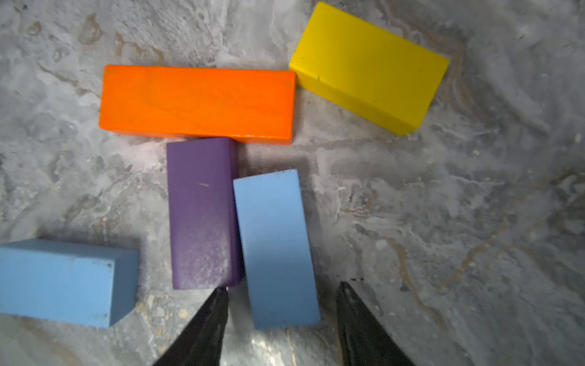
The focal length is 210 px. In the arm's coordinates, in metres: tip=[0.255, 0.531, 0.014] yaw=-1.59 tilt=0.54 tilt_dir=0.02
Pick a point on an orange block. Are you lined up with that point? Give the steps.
Orange block: at (196, 103)
Going straight down, the gripper lands at: (284, 296)
Error right in the picture: about -0.040 m
Error up in the picture: about 0.080 m
Picture right, in the arm's axes = (cos(yaw), sin(yaw)) = (cos(-1.59), sin(-1.59)) = (-0.019, -1.000)
Picture up, in the arm's axes = (-sin(yaw), cos(yaw)) = (1.000, -0.019)
Move = error right * picture right + error up * picture up = -0.040 * (-0.019, -1.000) + 0.080 * (1.000, -0.019) = (0.081, 0.038) m
Target = tip + move = (0.255, 0.531) + (0.081, 0.038) = (0.336, 0.569) m
Distance to move = sqrt(0.081^2 + 0.038^2) = 0.089 m
Lined up (within 0.02 m)? 0.089 >= 0.02, so no
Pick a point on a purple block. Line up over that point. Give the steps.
Purple block: at (202, 212)
Going straight down, the gripper lands at: (284, 296)
Error right in the picture: about -0.036 m
Error up in the picture: about 0.036 m
Picture right, in the arm's axes = (cos(yaw), sin(yaw)) = (cos(-1.59), sin(-1.59)) = (-0.019, -1.000)
Picture up, in the arm's axes = (-sin(yaw), cos(yaw)) = (1.000, -0.019)
Move = error right * picture right + error up * picture up = -0.036 * (-0.019, -1.000) + 0.036 * (1.000, -0.019) = (0.037, 0.035) m
Target = tip + move = (0.255, 0.531) + (0.037, 0.035) = (0.292, 0.566) m
Distance to move = sqrt(0.037^2 + 0.035^2) = 0.051 m
Lined up already (within 0.02 m)? 0.051 >= 0.02, so no
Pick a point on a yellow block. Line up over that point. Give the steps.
Yellow block: at (367, 66)
Going straight down, the gripper lands at: (284, 296)
Error right in the picture: about 0.034 m
Error up in the picture: about 0.094 m
Picture right, in the arm's axes = (cos(yaw), sin(yaw)) = (cos(-1.59), sin(-1.59)) = (-0.019, -1.000)
Picture up, in the arm's axes = (-sin(yaw), cos(yaw)) = (1.000, -0.019)
Move = error right * picture right + error up * picture up = 0.034 * (-0.019, -1.000) + 0.094 * (1.000, -0.019) = (0.093, -0.036) m
Target = tip + move = (0.255, 0.531) + (0.093, -0.036) = (0.348, 0.495) m
Distance to move = sqrt(0.093^2 + (-0.036)^2) = 0.100 m
Lined up already (within 0.02 m)? 0.100 >= 0.02, so no
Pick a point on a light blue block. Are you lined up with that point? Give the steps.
Light blue block: at (275, 247)
Going straight down, the gripper lands at: (284, 296)
Error right in the picture: about -0.003 m
Error up in the picture: about 0.023 m
Picture right, in the arm's axes = (cos(yaw), sin(yaw)) = (cos(-1.59), sin(-1.59)) = (-0.019, -1.000)
Picture up, in the arm's axes = (-sin(yaw), cos(yaw)) = (1.000, -0.019)
Move = error right * picture right + error up * picture up = -0.003 * (-0.019, -1.000) + 0.023 * (1.000, -0.019) = (0.023, 0.003) m
Target = tip + move = (0.255, 0.531) + (0.023, 0.003) = (0.278, 0.534) m
Distance to move = sqrt(0.023^2 + 0.003^2) = 0.023 m
Lined up (within 0.02 m)? 0.023 >= 0.02, so no
